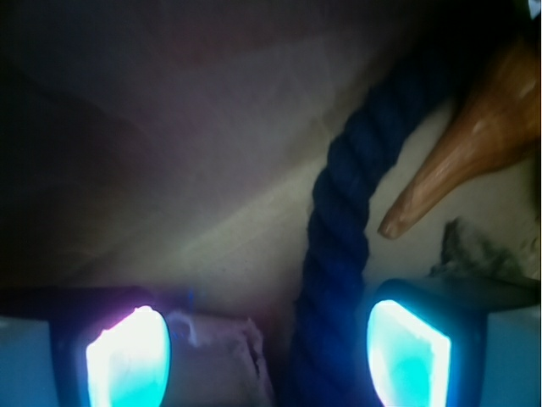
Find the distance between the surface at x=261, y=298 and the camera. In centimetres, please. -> around 8.7 centimetres
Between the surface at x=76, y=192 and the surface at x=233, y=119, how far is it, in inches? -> around 2.1 inches
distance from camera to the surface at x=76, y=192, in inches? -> around 3.3 inches
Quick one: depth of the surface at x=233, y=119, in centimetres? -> around 8.3 centimetres
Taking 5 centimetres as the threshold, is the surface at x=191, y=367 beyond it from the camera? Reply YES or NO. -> YES
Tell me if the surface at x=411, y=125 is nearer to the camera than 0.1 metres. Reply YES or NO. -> YES
